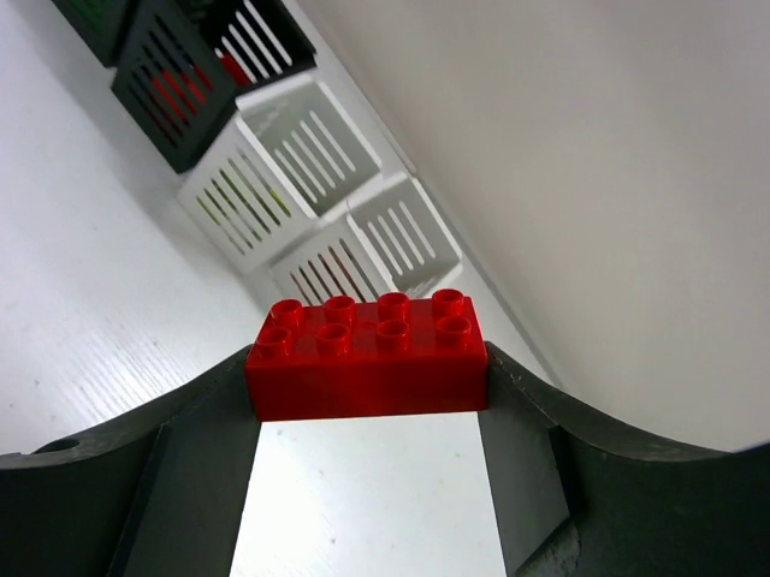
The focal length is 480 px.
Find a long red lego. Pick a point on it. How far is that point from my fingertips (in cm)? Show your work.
Where the fingertips would meet: at (370, 353), depth ≈ 14.9 cm
Long red lego: at (394, 355), depth ≈ 12.6 cm
Forward = object depth - fingertip depth = 12.6 - 14.9 = -2.3 cm
Right of the fingertips ≈ 0.7 cm
Down from the fingertips ≈ -0.2 cm
Total distance = √(forward² + right² + down²) = √((-2.3)² + 0.7² + (-0.2)²) = 2.4 cm
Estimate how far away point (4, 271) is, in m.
0.259
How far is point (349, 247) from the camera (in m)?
0.304
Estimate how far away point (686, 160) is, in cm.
41.1
